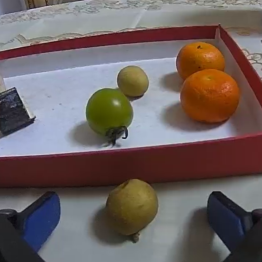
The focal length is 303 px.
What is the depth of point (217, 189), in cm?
17.1
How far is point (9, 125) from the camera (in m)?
0.24
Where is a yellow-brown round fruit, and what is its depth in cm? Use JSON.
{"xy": [132, 207], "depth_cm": 14.4}
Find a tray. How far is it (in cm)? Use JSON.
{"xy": [78, 168], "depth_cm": 17.1}
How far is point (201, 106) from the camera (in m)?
0.21
